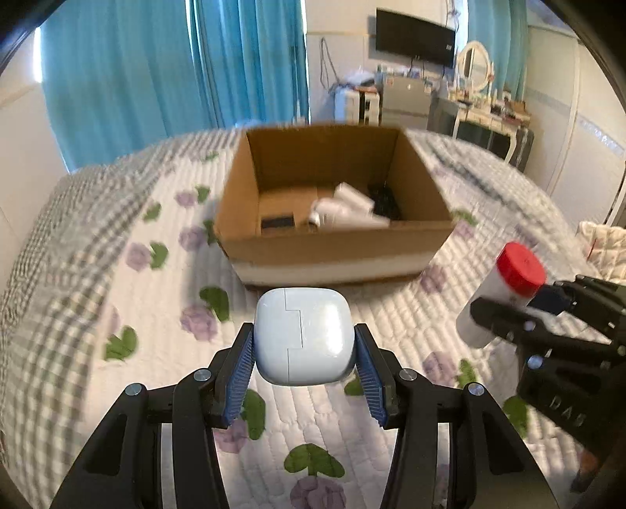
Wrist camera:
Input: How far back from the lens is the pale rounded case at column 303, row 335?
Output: 10.1 centimeters.
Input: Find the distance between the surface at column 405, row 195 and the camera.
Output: 29.2 centimeters.
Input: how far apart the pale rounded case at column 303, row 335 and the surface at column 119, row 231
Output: 29.9 centimeters.
